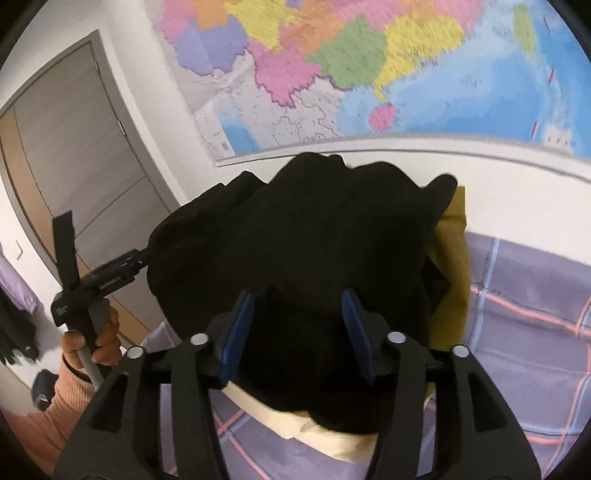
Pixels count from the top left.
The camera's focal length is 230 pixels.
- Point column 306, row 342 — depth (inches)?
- Roughly 4.9in.
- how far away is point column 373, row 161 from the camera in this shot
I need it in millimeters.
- Roughly 248mm.
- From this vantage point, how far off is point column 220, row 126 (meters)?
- Roughly 0.440m.
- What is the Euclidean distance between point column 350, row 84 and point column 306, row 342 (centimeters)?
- Roughly 24.3cm.
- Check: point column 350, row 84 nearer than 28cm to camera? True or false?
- True.
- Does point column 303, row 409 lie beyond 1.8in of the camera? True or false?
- True.
